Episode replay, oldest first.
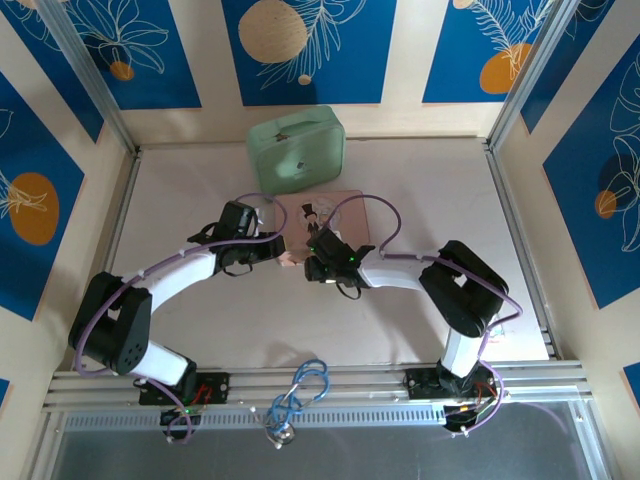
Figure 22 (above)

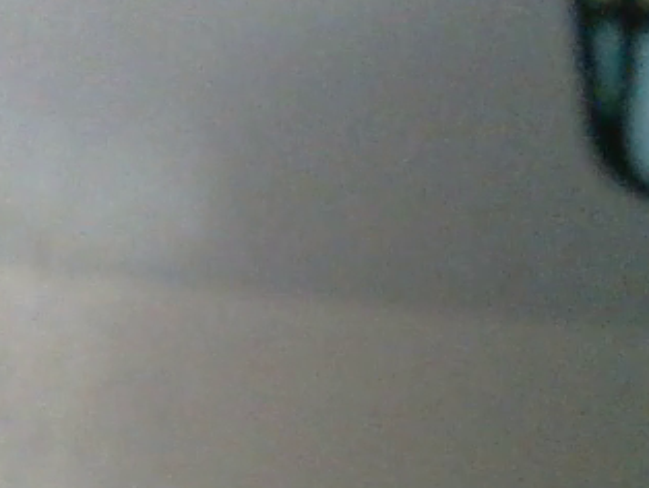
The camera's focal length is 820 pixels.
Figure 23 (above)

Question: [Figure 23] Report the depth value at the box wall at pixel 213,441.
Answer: 4 inches.

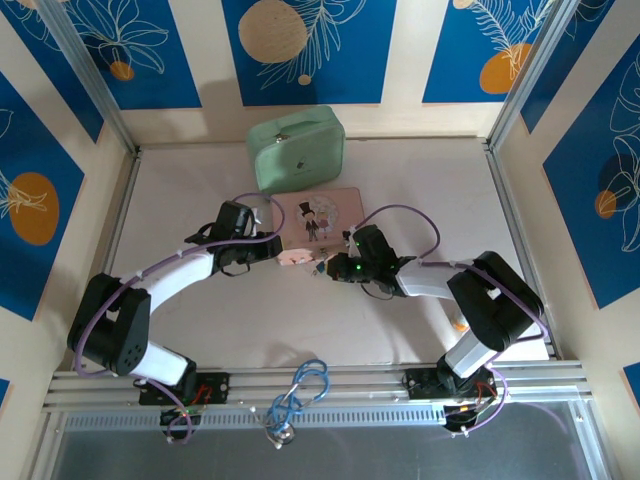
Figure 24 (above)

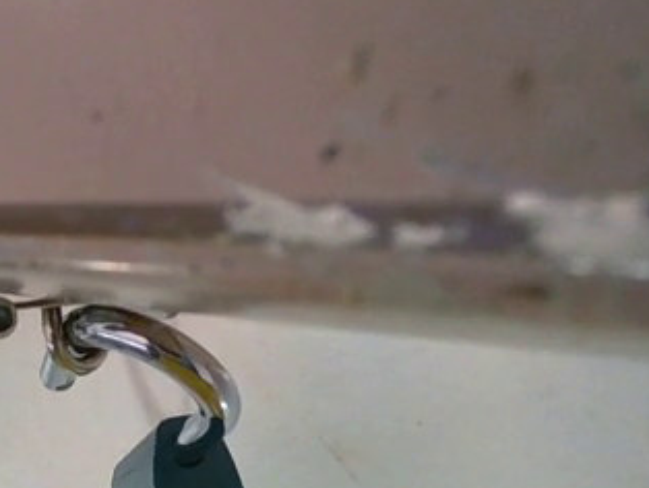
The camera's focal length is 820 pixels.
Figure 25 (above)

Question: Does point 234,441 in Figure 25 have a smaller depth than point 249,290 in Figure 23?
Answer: No.

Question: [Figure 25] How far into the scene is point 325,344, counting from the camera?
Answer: 5 inches.

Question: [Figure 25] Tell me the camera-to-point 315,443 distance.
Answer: 5 inches.

